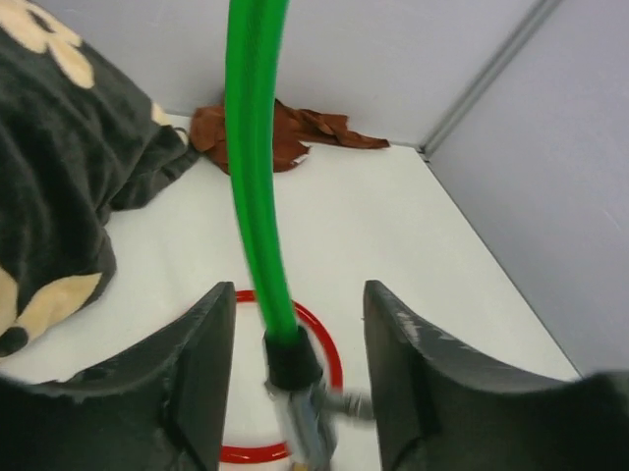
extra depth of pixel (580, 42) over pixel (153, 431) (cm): 66
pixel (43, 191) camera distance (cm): 30
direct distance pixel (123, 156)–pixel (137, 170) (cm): 4
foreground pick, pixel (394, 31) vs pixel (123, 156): pixel (123, 156)
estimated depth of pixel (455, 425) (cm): 6
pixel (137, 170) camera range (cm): 45
